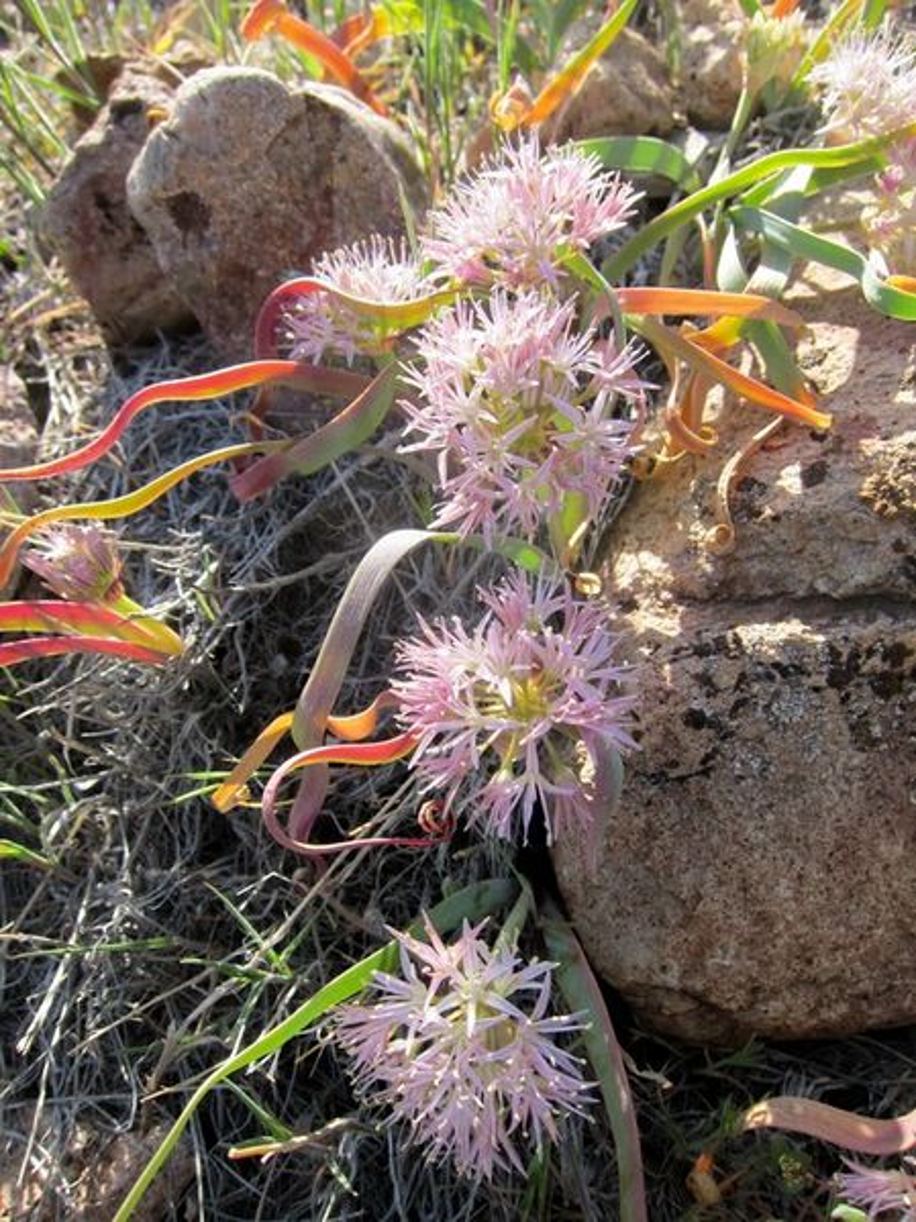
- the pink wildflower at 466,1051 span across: 2 inches
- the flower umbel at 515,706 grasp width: 2 inches
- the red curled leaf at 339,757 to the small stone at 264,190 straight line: 6 inches
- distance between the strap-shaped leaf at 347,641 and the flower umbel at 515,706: 2 inches
